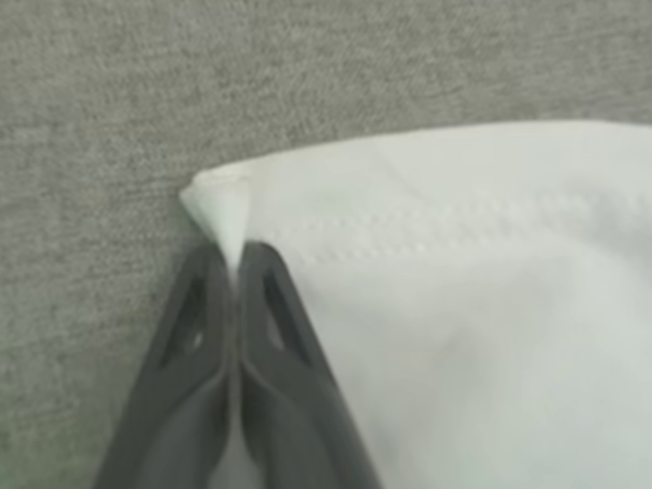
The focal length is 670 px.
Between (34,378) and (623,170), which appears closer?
(34,378)

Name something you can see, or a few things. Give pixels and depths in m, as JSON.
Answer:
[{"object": "white sleeve", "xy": [608, 334], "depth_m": 0.105}]

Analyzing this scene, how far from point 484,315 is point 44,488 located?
0.065 meters

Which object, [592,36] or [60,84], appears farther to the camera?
[592,36]

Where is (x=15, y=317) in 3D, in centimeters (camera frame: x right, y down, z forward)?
(-4.2, 1.0, 8.7)

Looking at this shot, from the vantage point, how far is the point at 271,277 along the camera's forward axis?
0.295ft

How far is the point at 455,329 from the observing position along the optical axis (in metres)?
0.101

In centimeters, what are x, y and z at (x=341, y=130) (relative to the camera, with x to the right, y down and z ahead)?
(0.2, -1.8, 10.4)

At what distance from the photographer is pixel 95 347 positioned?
8.8 cm

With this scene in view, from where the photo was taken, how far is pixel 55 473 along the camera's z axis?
0.084 metres

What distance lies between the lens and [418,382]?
0.324 ft

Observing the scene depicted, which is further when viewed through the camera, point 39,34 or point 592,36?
point 592,36

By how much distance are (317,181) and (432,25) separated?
0.112 ft

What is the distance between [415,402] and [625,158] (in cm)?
5.0

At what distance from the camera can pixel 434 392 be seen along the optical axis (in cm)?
9.9

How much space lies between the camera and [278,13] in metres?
0.106

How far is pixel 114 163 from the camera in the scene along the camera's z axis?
0.095 metres
